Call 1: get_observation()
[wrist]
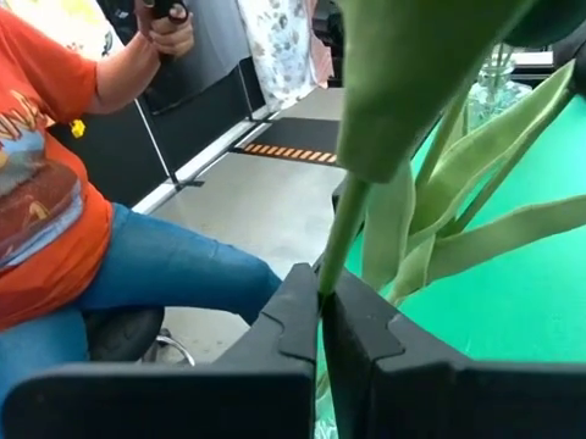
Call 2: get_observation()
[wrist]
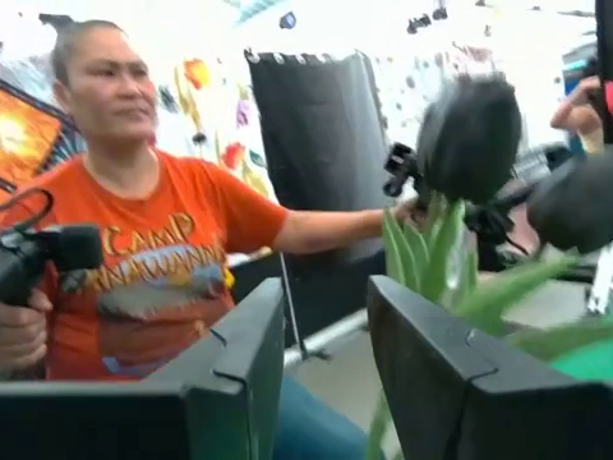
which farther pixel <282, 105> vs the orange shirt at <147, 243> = Pixel <282, 105>
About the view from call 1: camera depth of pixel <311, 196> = 2.01 m
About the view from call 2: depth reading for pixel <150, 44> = 1.91 m
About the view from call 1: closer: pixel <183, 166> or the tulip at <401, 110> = The tulip at <401, 110>
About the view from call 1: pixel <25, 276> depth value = 0.61 m
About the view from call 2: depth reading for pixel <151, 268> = 0.71 m
